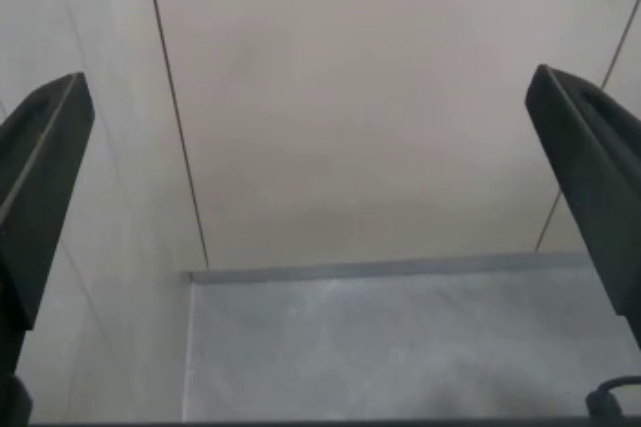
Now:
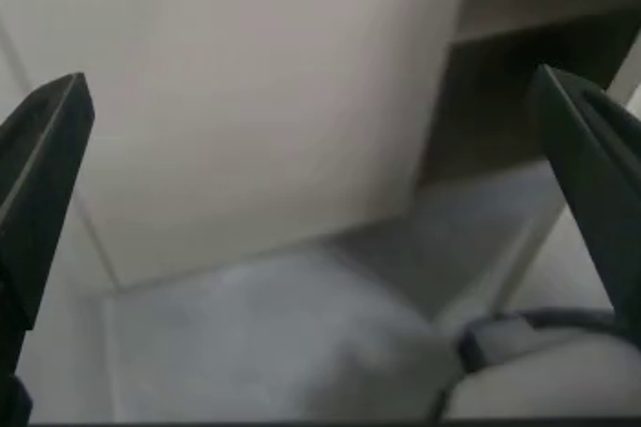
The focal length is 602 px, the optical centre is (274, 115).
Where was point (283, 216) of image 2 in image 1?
[397, 225]
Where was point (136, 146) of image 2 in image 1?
[256, 106]
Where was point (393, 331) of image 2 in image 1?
[502, 384]
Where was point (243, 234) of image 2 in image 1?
[350, 238]
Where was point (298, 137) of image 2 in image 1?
[429, 130]
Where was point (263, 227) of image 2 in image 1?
[373, 234]
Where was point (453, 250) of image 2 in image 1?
[586, 309]
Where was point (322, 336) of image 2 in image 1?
[420, 373]
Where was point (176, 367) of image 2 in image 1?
[255, 372]
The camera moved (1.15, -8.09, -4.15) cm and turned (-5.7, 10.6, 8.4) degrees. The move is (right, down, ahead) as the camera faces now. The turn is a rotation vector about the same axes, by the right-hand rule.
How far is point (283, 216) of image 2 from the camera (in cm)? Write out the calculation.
Match in image 1: (397, 225)
Lens distortion: small
With the camera's turn undone = (397, 225) rotated by (5.7, -10.6, -8.4) degrees = (293, 152)
Parallax in y = 152 - 216 = -64 px
Pixels from centre = 152 - 115 = 37 px
Depth = (focal length · move down - pixels from centre · move ahead) / parallax = (602 · (-8.09) - 37 · (-4.15)) / (-64) = (-4870.18 - (-153.55)) / (-64) = -4716.63 / (-64) = 73.7 cm
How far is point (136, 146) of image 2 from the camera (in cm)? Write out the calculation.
Match in image 1: (256, 106)
Lens distortion: small
With the camera's turn undone = (256, 106) rotated by (5.7, -10.6, -8.4) degrees = (137, 56)
Parallax in y = 56 - 146 = -90 px
Pixels from centre = 56 - 115 = -59 px
Depth = (focal length · move down - pixels from centre · move ahead) / parallax = (602 · (-8.09) - (-59) · (-4.15)) / (-90) = (-4870.18 - 244.85) / (-90) = -5115.03 / (-90) = 56.8 cm
